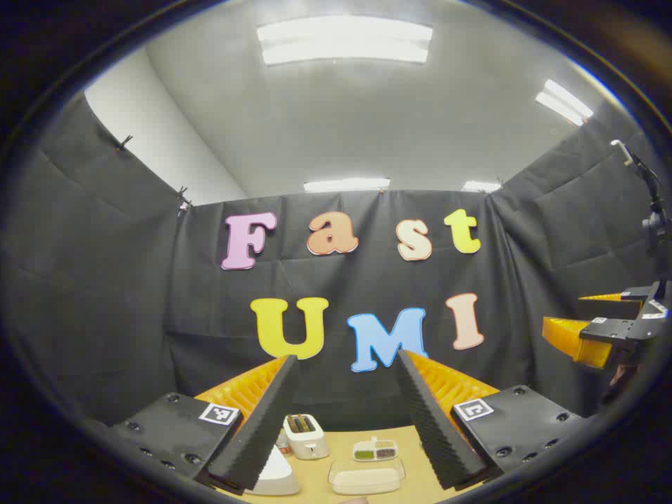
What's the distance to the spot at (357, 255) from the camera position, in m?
1.04 metres
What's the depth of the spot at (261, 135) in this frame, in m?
2.25 metres
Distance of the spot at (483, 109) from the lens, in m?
1.64 metres
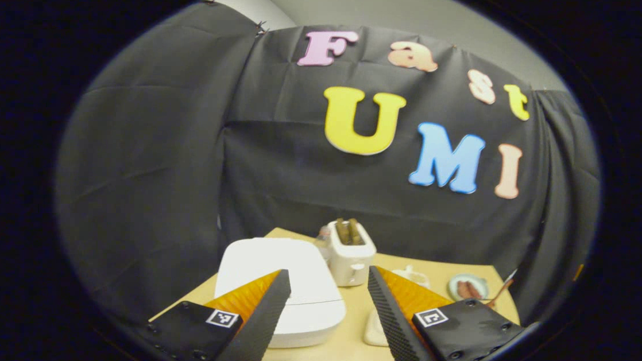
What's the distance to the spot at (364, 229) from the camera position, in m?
0.80 metres
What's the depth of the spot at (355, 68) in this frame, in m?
0.69 metres
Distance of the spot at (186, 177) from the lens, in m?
0.72 metres
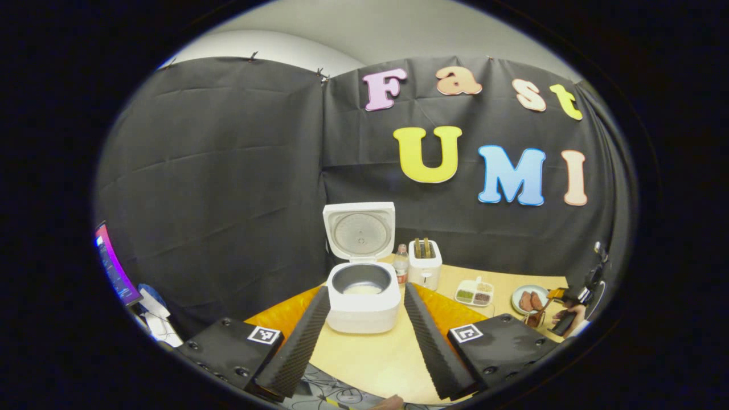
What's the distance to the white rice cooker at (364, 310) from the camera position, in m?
0.44 metres
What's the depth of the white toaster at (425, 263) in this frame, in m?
0.66 metres
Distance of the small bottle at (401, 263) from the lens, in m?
0.72 metres
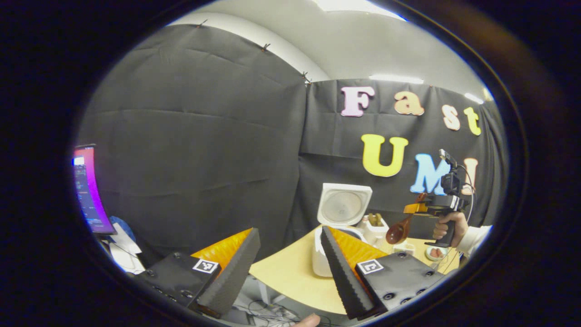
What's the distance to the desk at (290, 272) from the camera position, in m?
0.50 metres
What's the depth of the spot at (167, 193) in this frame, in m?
0.47 metres
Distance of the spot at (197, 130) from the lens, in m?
0.56 metres
